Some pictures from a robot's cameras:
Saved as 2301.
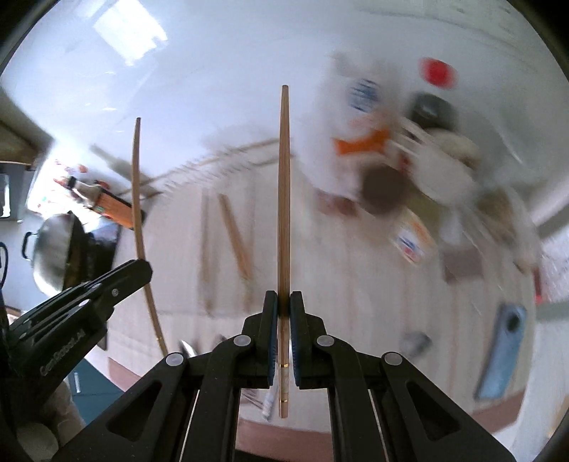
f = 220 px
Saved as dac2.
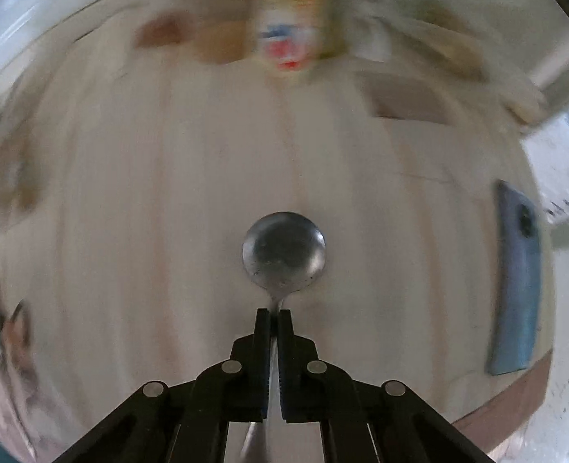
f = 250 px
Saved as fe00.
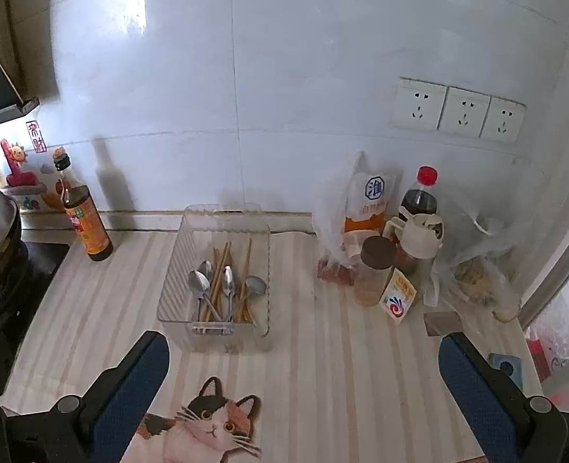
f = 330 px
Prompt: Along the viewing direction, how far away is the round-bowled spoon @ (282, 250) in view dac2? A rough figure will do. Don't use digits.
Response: five inches

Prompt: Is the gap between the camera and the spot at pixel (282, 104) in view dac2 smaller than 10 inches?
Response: yes

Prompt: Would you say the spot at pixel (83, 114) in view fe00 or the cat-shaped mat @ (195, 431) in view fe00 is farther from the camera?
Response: the spot at pixel (83, 114) in view fe00

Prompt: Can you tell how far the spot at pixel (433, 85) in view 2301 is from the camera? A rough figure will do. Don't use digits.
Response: five inches

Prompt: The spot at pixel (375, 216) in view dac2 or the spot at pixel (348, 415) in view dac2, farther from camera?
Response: the spot at pixel (375, 216) in view dac2

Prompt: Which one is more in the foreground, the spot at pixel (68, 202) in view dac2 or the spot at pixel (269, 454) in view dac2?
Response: the spot at pixel (269, 454) in view dac2

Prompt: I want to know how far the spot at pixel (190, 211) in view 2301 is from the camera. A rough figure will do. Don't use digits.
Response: seventeen inches

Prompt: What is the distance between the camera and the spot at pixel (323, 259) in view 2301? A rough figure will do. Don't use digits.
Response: thirteen inches

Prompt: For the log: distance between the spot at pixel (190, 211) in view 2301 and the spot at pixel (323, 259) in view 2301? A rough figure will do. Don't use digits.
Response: twelve inches

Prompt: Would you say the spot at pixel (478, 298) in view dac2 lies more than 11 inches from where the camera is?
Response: no

